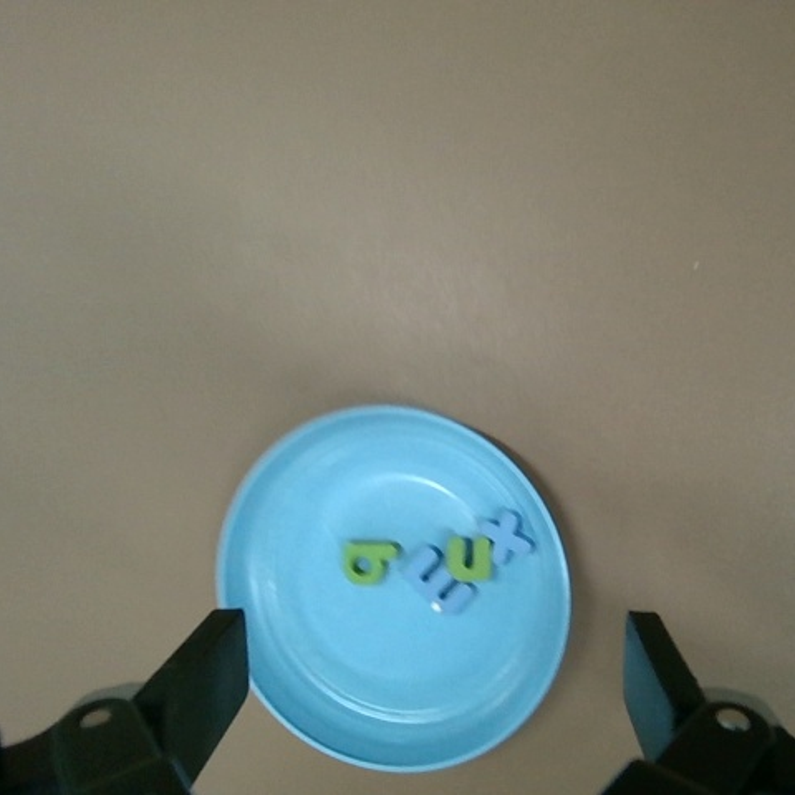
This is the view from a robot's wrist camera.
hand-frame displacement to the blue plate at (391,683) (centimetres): 3.8 to the left; 11.6 down; 19.5 forward
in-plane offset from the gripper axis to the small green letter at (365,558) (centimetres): 5.3 to the left; 4.4 down
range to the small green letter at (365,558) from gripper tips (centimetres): 21.2
